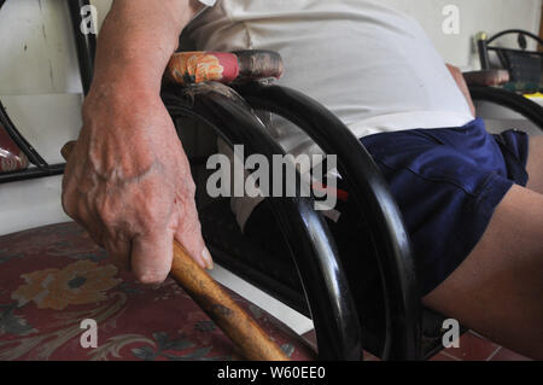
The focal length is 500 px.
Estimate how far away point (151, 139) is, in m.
0.44
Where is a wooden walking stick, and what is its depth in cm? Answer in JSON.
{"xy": [217, 303], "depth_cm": 42.0}
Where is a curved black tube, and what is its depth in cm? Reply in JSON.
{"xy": [368, 206], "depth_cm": 48.9}
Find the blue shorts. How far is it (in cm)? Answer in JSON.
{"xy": [448, 187], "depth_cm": 54.5}
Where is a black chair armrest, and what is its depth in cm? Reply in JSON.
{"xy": [288, 217], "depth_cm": 44.8}
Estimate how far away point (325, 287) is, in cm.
43.3
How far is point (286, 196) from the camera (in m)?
0.45
